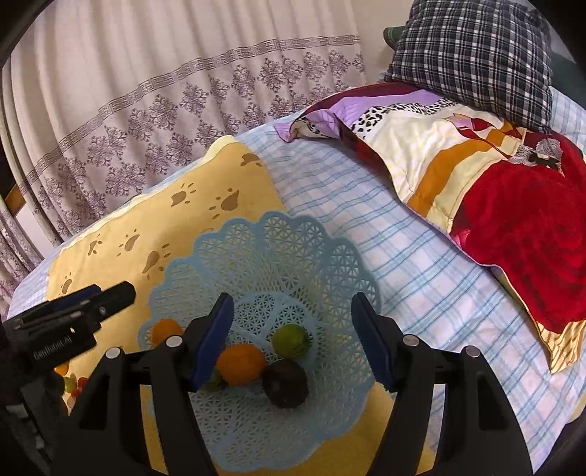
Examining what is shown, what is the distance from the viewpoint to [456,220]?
0.599ft

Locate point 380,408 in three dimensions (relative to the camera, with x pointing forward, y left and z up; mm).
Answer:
(115, -63, -117)

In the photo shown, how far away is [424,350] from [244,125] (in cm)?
90.7

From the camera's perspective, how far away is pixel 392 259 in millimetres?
212

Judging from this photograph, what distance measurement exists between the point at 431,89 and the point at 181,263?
0.583 meters

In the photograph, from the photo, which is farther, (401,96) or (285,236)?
(401,96)

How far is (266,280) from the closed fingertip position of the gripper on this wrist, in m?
0.097

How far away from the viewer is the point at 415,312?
0.167m

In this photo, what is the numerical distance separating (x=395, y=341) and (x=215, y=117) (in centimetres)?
82.9

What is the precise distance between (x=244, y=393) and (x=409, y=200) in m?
0.265

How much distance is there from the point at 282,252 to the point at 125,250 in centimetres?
34.0

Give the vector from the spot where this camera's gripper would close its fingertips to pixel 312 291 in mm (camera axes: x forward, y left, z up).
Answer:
(68, -19, -9)

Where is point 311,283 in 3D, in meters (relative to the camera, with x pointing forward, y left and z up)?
(0.198, -0.019, -0.038)

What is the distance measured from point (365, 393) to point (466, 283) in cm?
14.6

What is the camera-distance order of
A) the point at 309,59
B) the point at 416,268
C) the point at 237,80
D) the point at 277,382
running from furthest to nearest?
the point at 309,59
the point at 237,80
the point at 416,268
the point at 277,382

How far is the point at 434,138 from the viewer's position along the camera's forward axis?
235 mm

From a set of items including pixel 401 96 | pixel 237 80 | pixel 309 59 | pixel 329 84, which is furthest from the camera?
pixel 329 84

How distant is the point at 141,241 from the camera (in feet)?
1.152

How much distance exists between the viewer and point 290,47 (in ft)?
2.111

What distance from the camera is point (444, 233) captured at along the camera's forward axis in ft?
0.623

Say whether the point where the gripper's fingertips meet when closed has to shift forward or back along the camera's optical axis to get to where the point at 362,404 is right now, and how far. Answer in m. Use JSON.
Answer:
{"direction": "back", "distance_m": 0.038}

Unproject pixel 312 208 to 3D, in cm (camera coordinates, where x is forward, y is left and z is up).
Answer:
(29.7, -2.9, 4.2)

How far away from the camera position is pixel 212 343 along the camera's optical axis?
0.277 ft

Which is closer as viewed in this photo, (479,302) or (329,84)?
(479,302)

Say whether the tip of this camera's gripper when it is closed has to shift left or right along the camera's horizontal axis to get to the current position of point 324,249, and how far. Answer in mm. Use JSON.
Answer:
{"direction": "right", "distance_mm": 26}

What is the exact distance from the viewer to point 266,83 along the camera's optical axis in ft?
2.300

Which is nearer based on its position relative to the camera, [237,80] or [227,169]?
[227,169]
